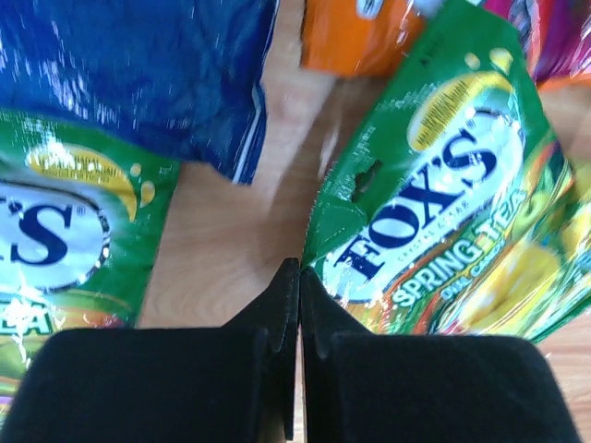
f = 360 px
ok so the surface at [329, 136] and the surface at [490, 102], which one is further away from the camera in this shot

surface at [329, 136]

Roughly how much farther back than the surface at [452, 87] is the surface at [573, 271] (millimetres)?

52

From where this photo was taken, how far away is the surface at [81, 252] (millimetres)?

119

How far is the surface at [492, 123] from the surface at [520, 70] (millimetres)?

20

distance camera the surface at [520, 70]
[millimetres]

126

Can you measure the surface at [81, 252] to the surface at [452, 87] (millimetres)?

137

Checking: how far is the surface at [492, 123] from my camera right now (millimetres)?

128

